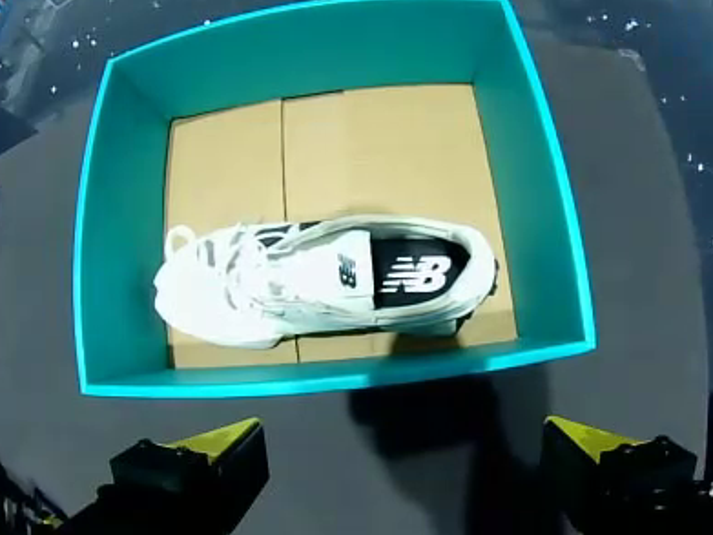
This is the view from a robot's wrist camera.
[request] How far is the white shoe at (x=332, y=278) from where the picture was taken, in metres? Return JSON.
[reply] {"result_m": 0.257}
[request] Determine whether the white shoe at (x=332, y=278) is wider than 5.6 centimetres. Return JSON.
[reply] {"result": true}
